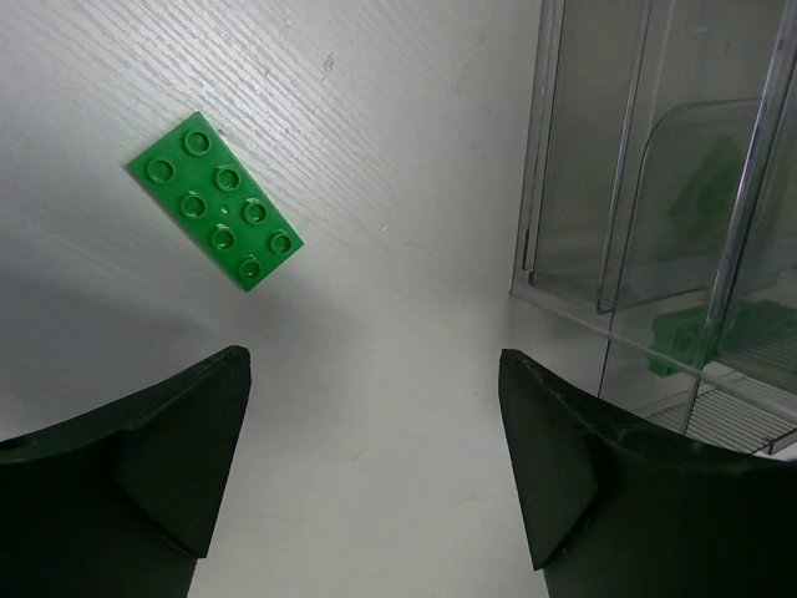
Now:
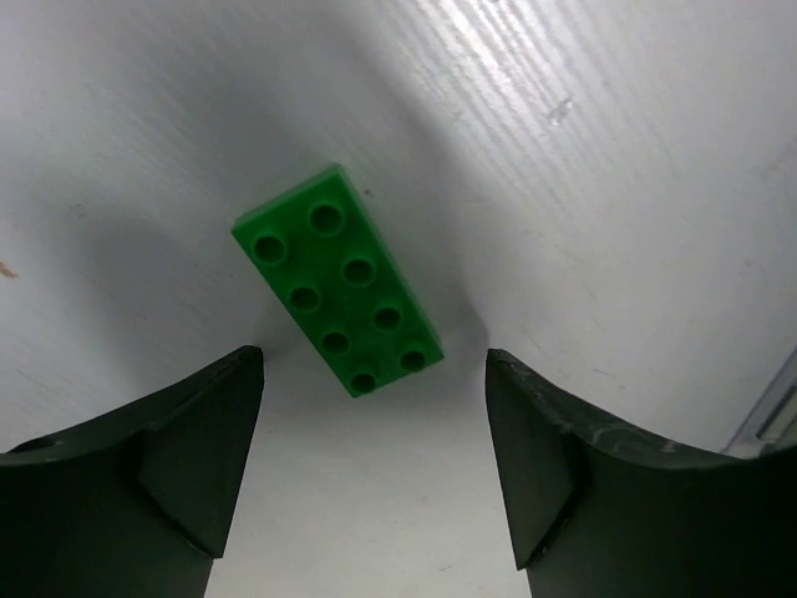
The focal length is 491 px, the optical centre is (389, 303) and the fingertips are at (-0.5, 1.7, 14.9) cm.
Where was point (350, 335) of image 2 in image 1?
[232, 231]
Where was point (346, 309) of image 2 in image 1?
[225, 212]
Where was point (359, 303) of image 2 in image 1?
[232, 206]
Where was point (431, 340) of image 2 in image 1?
[291, 228]
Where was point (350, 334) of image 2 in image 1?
[232, 231]
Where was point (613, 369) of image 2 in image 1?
[420, 240]
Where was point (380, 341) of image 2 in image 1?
[255, 235]
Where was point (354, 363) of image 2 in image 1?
[239, 256]
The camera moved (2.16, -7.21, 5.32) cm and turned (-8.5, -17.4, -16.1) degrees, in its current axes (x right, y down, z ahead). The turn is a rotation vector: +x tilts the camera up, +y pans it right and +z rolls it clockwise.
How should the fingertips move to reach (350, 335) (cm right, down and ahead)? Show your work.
In image 1: (232, 231)
Lens distortion: small
Without the rotation = (232, 231) rotated by (8.5, 17.4, 16.1) degrees = (418, 139)
Shift in y = 139 - 335 = -196 px
Pixels from centre = 139 - 303 = -164 px
Depth = (focal length * move down - pixels from centre * move ahead) / shift = (491 * (-7.21) - (-164) * 5.32) / (-196) = (-3540.11 - (-872.48)) / (-196) = -2667.63 / (-196) = 13.6 cm
Right of the camera = (x - centre x) * depth / focal length = (350 - 389) * 13.6 / 491 = -1.1 cm
Down from the camera = (y - centre y) * depth / focal length = (335 - 303) * 13.6 / 491 = 0.9 cm
Offset = (right, down, depth) - fingertips = (-1.1, 0.9, 13.6) - (-0.5, 1.7, 14.9) = (-0.6, -0.8, -1.3) cm
Between the fingers? maybe
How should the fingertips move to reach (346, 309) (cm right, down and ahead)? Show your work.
In image 1: (225, 212)
Lens distortion: small
Without the rotation = (225, 212) rotated by (8.5, 17.4, 16.1) degrees = (416, 119)
Shift in y = 119 - 309 = -190 px
Pixels from centre = 119 - 303 = -184 px
Depth = (focal length * move down - pixels from centre * move ahead) / shift = (491 * (-7.21) - (-184) * 5.32) / (-190) = (-3540.11 - (-978.88)) / (-190) = -2561.23 / (-190) = 13.5 cm
Right of the camera = (x - centre x) * depth / focal length = (346 - 389) * 13.5 / 491 = -1.2 cm
Down from the camera = (y - centre y) * depth / focal length = (309 - 303) * 13.5 / 491 = 0.2 cm
Offset = (right, down, depth) - fingertips = (-1.2, 0.2, 13.5) - (-0.5, 1.7, 14.9) = (-0.7, -1.5, -1.4) cm
Between the fingers? no
